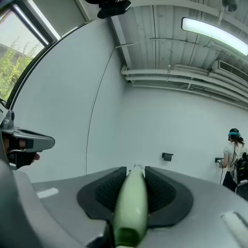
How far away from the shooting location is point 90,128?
1043 mm

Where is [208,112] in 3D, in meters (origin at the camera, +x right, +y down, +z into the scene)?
(1.789, -0.286, 1.178)

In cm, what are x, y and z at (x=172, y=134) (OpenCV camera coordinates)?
(90.0, 19.1, 131.3)

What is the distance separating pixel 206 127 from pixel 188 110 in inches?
20.57

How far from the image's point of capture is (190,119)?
1.273 m

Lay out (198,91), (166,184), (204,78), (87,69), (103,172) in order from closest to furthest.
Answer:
(166,184)
(103,172)
(87,69)
(204,78)
(198,91)

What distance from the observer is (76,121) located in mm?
830

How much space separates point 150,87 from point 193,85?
3.340 ft

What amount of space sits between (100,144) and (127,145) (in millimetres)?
527

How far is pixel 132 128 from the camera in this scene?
1589mm

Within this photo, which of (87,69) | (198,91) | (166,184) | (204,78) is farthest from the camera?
(198,91)

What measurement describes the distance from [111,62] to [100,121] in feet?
3.311

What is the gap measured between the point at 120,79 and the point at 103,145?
1.388m

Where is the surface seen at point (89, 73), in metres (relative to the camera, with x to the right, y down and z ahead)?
(-0.425, -0.594, 0.866)

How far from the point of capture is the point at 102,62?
1.009 meters

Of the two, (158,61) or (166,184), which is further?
(158,61)

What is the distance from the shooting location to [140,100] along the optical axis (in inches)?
68.57

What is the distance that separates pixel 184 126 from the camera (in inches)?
50.53

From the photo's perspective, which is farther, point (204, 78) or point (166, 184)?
point (204, 78)

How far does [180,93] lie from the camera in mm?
1509

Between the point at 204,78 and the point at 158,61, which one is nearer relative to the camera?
the point at 204,78

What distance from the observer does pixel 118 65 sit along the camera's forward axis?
142.4cm

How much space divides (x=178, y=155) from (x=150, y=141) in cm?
56.9
